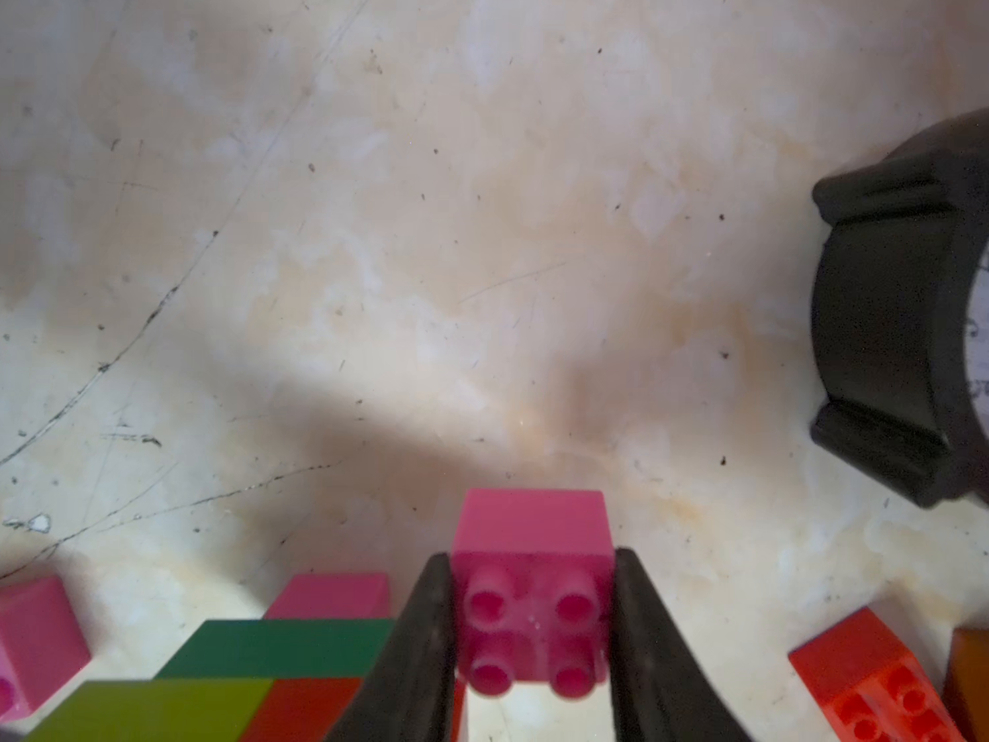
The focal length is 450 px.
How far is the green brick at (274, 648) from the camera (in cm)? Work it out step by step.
Physical span ≈ 1.6 cm
Opposite edges: (274, 619), (274, 677)
Apparent span = 677 - 619 = 58 px
Depth = focal length · physical span / apparent span = 450 · 1.6 / 58 = 12.4 cm
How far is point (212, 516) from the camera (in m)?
0.146
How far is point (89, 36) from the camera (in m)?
0.127
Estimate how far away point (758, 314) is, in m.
0.139
